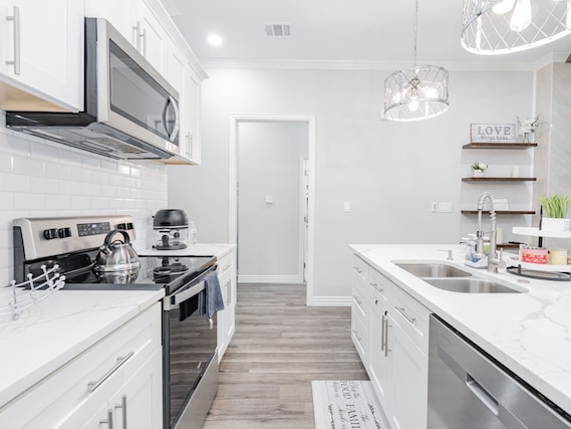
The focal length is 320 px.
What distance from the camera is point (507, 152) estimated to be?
12.1 ft

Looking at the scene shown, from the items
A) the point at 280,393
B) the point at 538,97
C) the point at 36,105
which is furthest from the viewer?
the point at 538,97

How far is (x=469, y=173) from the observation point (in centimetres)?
373

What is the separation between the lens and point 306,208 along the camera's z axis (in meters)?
4.81

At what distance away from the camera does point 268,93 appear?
3.76m

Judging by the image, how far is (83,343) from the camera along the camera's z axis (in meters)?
0.78

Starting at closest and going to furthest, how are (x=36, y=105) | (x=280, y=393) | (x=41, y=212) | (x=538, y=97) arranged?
(x=36, y=105) → (x=41, y=212) → (x=280, y=393) → (x=538, y=97)

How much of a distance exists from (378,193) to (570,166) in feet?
6.96

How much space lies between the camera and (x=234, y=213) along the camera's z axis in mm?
3795

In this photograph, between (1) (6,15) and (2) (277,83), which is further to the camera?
(2) (277,83)

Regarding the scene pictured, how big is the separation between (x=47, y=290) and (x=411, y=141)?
3.65 m

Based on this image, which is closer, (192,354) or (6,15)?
(6,15)

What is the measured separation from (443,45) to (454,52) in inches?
9.5

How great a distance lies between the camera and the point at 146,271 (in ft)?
5.08

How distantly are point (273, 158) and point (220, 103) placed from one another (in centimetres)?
128

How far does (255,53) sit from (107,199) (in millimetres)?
2475

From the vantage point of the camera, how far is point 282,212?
191 inches

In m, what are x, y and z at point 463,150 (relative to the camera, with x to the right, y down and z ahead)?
(2.10, -0.76, 3.71)

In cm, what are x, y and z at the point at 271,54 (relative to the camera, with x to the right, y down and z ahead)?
(-15, -178, 360)

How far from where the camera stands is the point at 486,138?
367cm

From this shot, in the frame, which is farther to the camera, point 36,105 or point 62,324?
point 36,105

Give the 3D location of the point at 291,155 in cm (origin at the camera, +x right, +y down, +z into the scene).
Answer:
(10, -89, 482)

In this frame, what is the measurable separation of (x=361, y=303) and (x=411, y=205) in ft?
6.30
